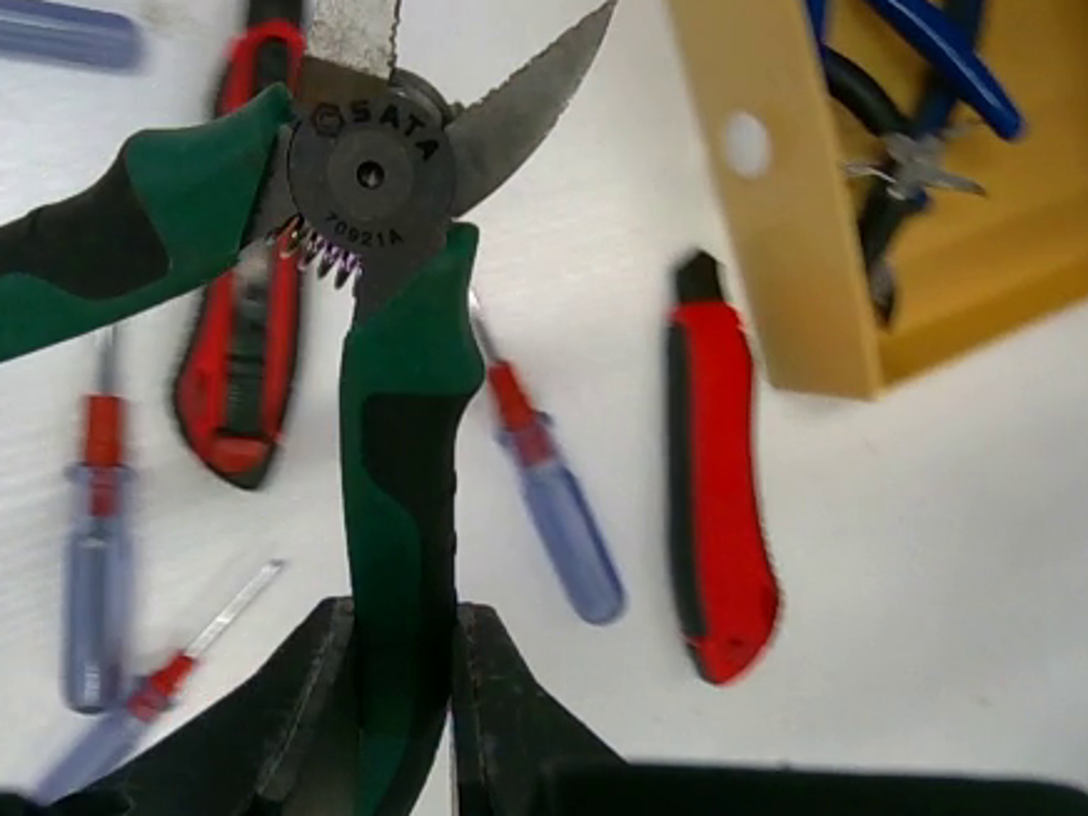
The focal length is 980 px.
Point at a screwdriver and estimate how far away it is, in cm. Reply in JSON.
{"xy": [11, 23], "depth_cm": 28.4}
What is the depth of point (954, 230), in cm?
38.5
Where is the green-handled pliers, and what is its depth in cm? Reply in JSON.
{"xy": [355, 170], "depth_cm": 10.3}
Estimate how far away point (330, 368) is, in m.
0.33
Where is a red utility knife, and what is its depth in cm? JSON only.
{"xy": [727, 590], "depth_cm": 36.4}
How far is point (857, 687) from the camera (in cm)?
41.0
